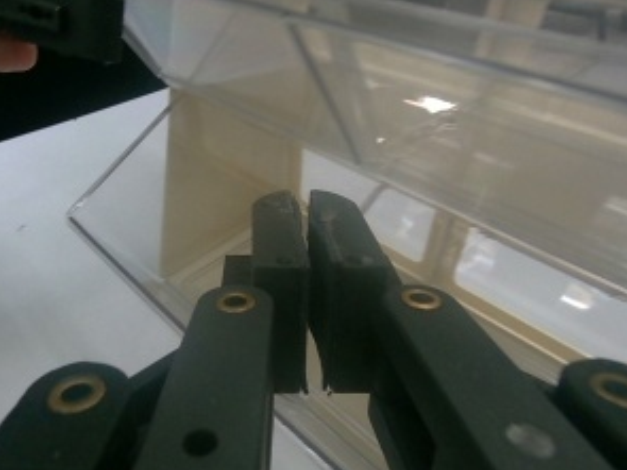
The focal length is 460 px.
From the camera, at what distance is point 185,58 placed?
20.2 centimetres

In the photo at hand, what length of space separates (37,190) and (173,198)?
0.17m

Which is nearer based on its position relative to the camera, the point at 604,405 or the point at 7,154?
the point at 604,405

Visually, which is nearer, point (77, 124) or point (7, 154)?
point (7, 154)

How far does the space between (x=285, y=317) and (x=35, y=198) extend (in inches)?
14.02

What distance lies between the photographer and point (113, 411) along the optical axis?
2.07 inches

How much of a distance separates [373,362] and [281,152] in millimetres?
263

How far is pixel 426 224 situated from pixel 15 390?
11.20 inches

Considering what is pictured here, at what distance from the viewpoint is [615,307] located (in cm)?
30.6

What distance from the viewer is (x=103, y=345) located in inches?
10.00

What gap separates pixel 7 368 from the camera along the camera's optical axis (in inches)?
9.37

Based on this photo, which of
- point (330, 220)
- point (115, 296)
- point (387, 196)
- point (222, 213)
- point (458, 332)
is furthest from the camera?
point (387, 196)

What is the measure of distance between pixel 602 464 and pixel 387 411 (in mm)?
30

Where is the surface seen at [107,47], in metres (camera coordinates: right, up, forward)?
(-0.078, 0.071, 0.166)

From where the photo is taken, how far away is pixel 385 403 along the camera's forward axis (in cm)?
7.4

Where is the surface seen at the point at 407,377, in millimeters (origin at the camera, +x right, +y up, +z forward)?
(13, -20, 65)

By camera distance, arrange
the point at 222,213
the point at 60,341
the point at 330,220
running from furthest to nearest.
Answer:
the point at 222,213, the point at 60,341, the point at 330,220

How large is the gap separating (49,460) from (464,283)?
0.920 ft

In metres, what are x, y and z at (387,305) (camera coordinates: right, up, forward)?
(0.011, -0.011, 0.074)

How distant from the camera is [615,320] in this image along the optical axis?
0.975ft

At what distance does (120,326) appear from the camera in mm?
265

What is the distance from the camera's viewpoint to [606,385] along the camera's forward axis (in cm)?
6.3
